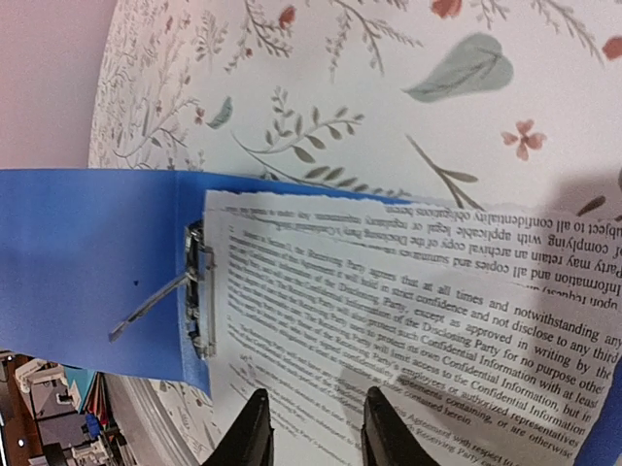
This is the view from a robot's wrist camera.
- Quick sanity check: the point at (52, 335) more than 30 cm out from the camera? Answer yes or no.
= no
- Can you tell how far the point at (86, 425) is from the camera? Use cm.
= 268.7
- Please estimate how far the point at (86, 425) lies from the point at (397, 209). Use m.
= 4.257
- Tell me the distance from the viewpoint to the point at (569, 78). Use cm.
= 6.1
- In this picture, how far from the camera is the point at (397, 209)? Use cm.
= 10.2
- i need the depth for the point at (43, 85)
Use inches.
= 17.5
